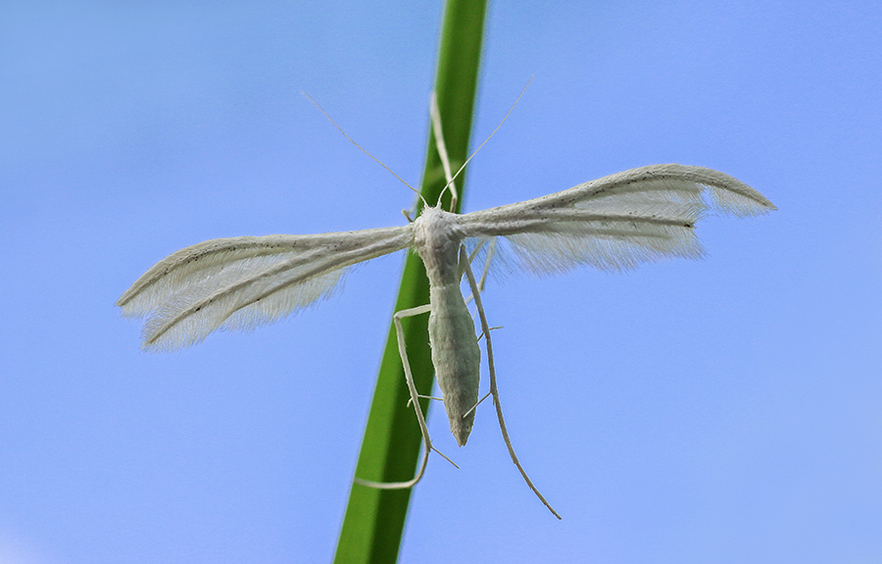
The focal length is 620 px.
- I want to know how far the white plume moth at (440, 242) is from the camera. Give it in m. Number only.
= 0.025
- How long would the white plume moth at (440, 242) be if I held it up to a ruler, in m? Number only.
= 0.027
